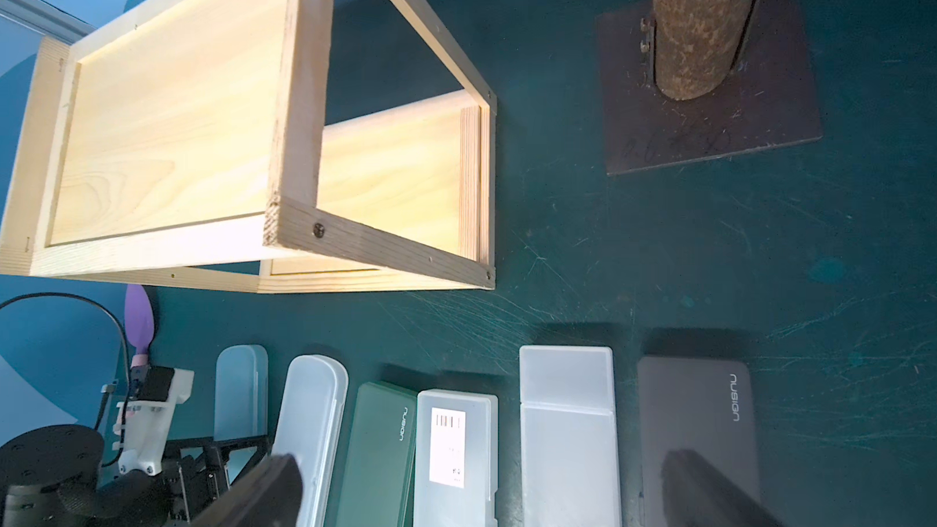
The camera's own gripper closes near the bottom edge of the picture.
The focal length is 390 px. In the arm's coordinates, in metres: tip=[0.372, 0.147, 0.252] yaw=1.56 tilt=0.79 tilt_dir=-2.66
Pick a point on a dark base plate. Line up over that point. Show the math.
Dark base plate: at (711, 112)
Going straight down, the gripper lands at: (600, 399)
Gap right in the image ≈ 0.093 m
Gap up in the image ≈ 0.201 m
Image right, in the arm's axes = (cos(yaw), sin(yaw)) = (cos(1.56), sin(1.56)) = (0.011, 1.000)
Image up, in the arm's axes = (-sin(yaw), cos(yaw)) = (-1.000, 0.011)
Move = gap right × image right + gap up × image up = 0.093 × (0.011, 1.000) + 0.201 × (-1.000, 0.011) = (-0.200, 0.095) m
Goal = tip + move = (0.372, 0.147) + (-0.200, 0.095) = (0.172, 0.242) m
Distance to move = √((-0.200)² + 0.095²) = 0.221 m
Lined up to begin with (within 0.02 m)? 0.221 ≥ 0.02, so no
